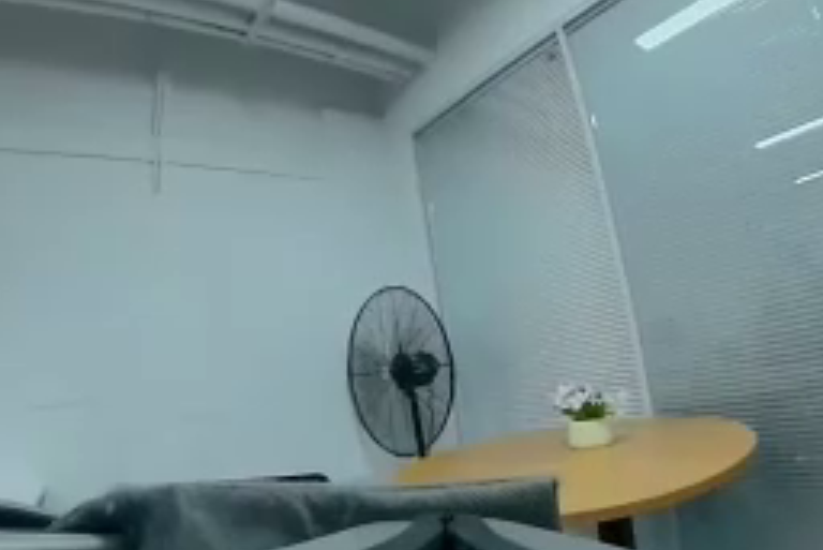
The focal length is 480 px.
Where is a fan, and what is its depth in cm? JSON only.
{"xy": [397, 365], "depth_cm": 218.3}
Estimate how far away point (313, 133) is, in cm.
257.6
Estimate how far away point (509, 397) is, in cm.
219.5
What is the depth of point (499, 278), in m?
2.243
